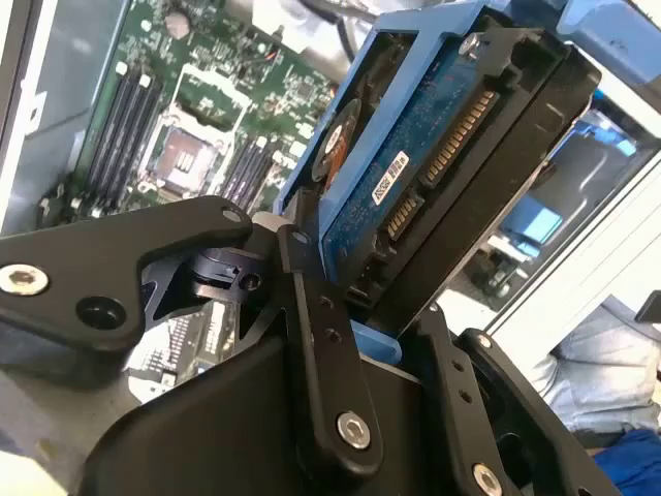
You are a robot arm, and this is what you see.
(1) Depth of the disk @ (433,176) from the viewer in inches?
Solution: 4.1 inches
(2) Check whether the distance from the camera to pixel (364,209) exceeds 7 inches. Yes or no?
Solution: No
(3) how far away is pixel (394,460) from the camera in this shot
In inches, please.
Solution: 3.0 inches
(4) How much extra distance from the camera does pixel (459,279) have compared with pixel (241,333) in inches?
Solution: 11.5 inches
